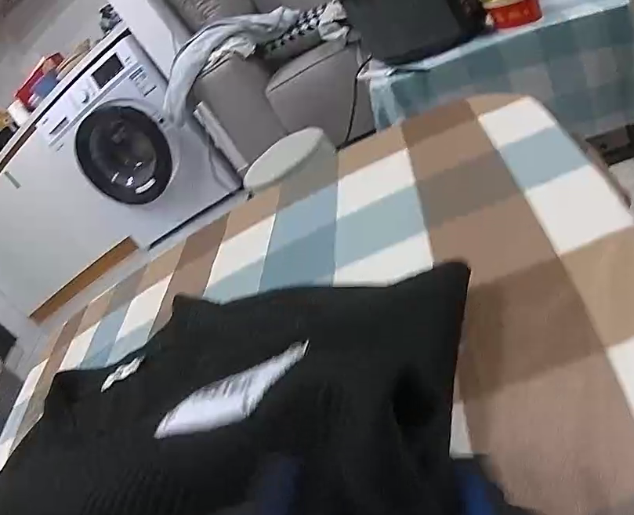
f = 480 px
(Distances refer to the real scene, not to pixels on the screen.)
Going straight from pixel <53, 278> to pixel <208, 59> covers 194.0 centimetres.
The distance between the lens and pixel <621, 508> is 12.4 centimetres.
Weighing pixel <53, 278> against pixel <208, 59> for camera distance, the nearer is pixel <208, 59>.
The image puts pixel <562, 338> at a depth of 19.3 centimetres.
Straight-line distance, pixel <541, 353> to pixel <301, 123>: 173.5 centimetres.
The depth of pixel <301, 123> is 182.6 centimetres.
